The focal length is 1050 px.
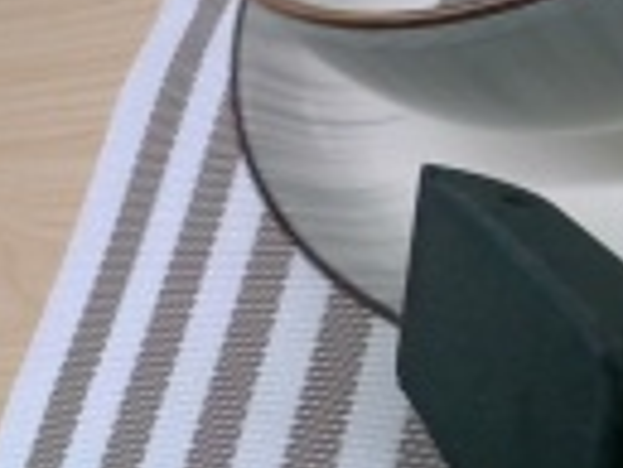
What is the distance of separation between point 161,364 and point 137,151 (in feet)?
0.22

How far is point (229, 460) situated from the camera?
0.21 meters

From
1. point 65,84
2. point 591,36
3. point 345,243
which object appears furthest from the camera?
point 65,84

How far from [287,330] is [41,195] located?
0.10 m

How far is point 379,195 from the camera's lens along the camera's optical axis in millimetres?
202

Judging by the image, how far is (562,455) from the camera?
81 mm

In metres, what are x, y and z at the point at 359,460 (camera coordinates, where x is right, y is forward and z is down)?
(0.007, 0.196, 0.040)

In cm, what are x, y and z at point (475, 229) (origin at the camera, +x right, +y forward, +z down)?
(1.3, 9.1, -0.1)

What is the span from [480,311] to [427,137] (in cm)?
12.7

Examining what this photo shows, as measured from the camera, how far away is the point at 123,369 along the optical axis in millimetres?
237

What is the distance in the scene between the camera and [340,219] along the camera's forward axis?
19.0cm

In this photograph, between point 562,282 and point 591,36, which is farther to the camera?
point 591,36

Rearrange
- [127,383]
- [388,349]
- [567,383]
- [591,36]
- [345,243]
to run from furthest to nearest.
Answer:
[127,383] → [388,349] → [345,243] → [591,36] → [567,383]

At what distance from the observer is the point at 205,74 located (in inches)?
10.79

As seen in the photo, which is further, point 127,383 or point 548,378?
point 127,383

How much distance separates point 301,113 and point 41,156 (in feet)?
0.36

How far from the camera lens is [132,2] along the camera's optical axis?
1.015 ft

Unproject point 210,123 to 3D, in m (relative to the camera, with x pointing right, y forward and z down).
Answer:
(-0.026, 0.262, -0.028)

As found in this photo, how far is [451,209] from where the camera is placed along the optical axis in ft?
0.31

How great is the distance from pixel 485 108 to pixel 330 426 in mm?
76

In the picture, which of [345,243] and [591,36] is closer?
[591,36]

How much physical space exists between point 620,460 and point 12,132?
26.3 cm

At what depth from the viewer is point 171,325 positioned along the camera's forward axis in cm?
23.6
